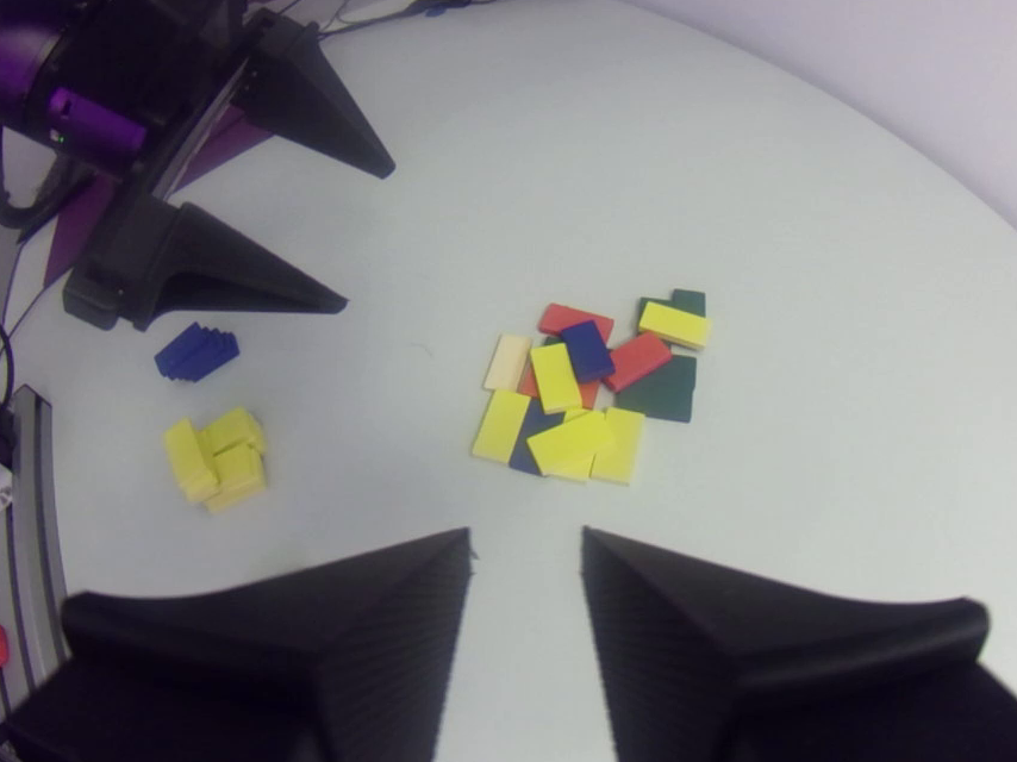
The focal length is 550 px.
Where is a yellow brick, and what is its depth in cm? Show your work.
Position in the image: (682, 328)
Edges: (642, 315), (708, 336)
Apparent size = √((708 - 642)² + (336 - 315)²) = 69 px
Physical size ≈ 4.2 cm
Depth = focal length × physical size / apparent size = 550 × 4.2 / 69 = 33.5 cm
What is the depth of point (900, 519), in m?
0.251
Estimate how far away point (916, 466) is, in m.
0.266
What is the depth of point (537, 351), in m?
0.313
